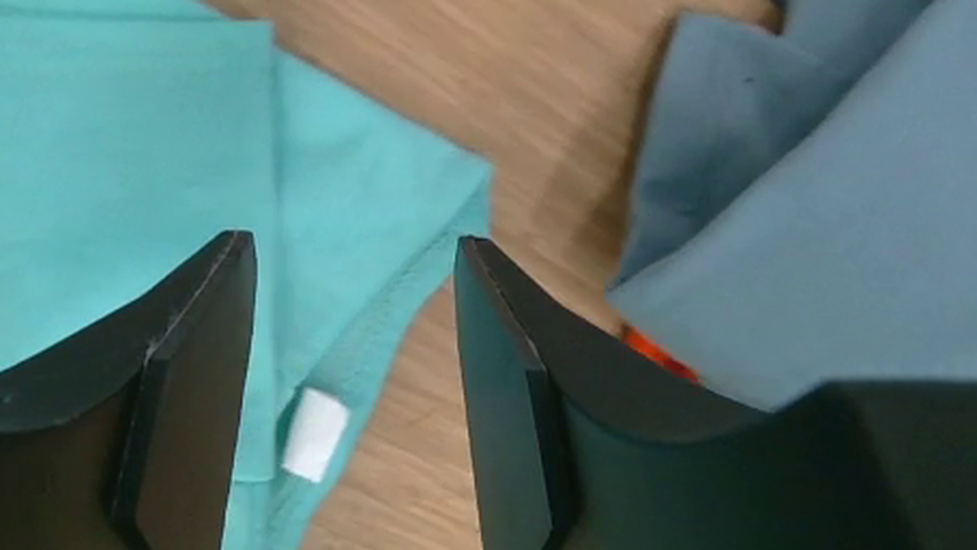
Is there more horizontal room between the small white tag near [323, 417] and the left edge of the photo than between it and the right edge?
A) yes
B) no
B
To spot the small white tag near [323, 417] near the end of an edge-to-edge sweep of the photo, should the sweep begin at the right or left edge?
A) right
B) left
A
